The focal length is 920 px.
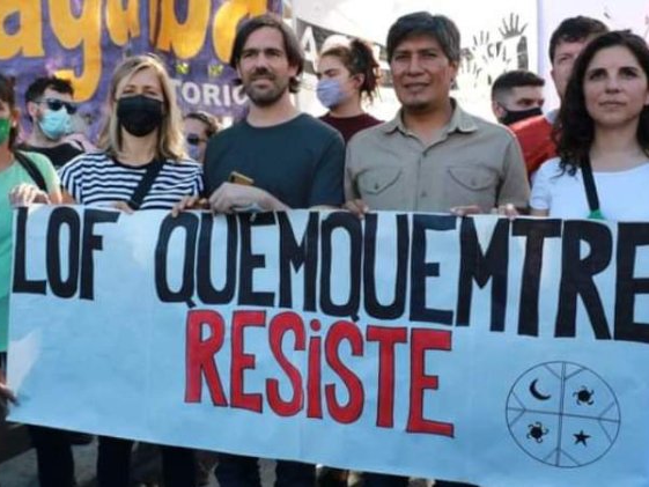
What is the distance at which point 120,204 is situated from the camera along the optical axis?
3.11 metres

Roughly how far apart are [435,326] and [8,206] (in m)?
1.56

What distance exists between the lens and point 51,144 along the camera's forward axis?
5.17m

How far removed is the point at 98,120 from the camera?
17.5 ft

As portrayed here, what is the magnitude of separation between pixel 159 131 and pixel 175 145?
74 millimetres

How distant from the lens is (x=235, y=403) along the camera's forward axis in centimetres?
301

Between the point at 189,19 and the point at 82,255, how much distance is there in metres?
2.59

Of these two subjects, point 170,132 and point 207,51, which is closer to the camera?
point 170,132

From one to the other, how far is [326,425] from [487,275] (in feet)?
2.27

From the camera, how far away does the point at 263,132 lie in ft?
10.1

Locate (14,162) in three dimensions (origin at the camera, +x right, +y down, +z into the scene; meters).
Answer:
(-1.13, -0.29, 3.36)

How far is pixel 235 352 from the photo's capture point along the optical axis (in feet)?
9.85

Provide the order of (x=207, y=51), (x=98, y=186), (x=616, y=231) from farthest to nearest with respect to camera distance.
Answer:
(x=207, y=51)
(x=98, y=186)
(x=616, y=231)

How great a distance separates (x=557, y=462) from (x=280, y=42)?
1623mm

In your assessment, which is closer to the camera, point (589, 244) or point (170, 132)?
point (589, 244)

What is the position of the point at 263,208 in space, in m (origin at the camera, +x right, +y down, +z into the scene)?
(-0.19, -0.11, 2.92)

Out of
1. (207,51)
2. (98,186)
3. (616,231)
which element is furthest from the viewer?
(207,51)

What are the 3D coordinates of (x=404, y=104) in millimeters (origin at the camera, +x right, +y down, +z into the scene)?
(260, -453, 3002)

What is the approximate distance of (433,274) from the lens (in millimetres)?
2824

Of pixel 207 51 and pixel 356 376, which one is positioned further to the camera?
pixel 207 51

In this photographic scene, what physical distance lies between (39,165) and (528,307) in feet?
6.09

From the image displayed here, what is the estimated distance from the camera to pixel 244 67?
3.13 metres

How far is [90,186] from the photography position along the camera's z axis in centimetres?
318
